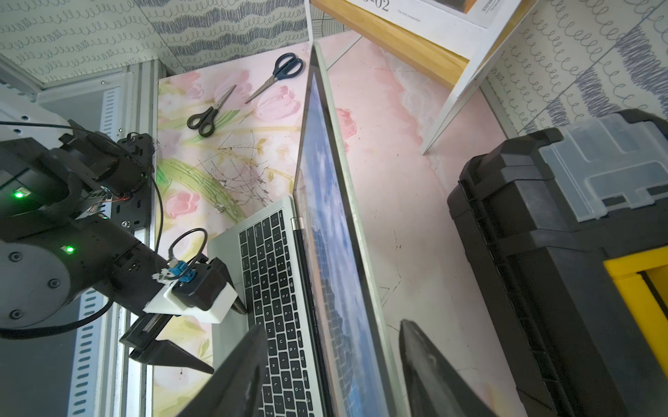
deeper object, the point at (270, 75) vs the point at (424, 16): the point at (270, 75)
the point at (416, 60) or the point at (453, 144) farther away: the point at (453, 144)
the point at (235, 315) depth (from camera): 34.5 cm
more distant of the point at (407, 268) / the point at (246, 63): the point at (246, 63)
